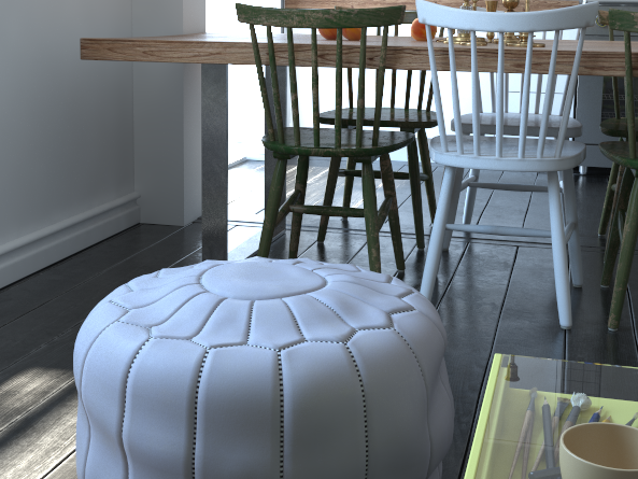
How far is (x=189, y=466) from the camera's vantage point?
129cm

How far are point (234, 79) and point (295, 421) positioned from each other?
12.6 m

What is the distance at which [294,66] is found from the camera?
248 centimetres

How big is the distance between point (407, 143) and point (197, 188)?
3.90ft

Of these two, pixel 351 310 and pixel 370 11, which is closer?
pixel 351 310

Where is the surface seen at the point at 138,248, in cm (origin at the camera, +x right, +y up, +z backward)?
(-61, -3, -325)

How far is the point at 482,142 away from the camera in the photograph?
269cm

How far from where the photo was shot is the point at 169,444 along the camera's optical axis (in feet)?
4.27

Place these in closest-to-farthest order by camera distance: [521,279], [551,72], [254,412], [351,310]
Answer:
[254,412]
[351,310]
[551,72]
[521,279]

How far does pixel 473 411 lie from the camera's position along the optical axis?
198 centimetres

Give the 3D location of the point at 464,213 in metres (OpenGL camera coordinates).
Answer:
(0.55, 0.10, -3.60)

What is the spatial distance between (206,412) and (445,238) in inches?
81.1

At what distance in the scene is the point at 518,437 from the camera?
9000 millimetres

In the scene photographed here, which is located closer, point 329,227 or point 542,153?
point 542,153

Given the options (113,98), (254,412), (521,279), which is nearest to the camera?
(254,412)

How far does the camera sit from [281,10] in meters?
2.43

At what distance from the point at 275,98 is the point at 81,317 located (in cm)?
77

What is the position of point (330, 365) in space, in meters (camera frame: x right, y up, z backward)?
(0.02, -0.17, -1.31)

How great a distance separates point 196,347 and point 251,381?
0.10 metres

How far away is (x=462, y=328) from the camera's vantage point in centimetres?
248

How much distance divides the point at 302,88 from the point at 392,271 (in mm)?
2342

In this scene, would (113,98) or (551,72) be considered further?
(113,98)

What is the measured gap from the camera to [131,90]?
3.49m
